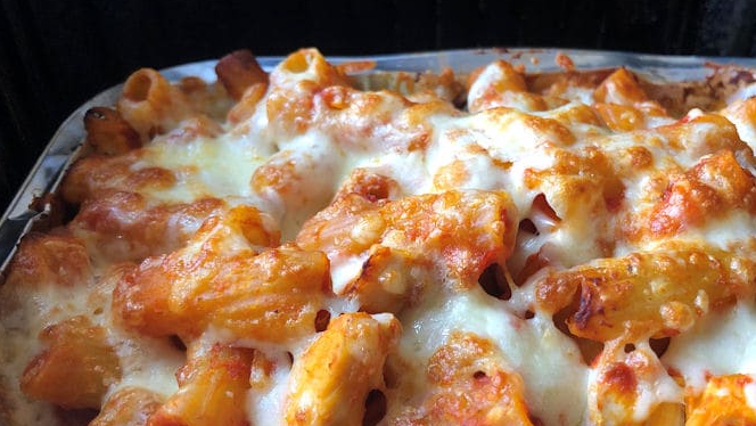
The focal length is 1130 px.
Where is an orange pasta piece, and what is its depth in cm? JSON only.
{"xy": [227, 284], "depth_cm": 23.2}
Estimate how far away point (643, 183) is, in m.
0.259
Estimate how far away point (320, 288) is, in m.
0.233
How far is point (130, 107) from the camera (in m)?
0.303
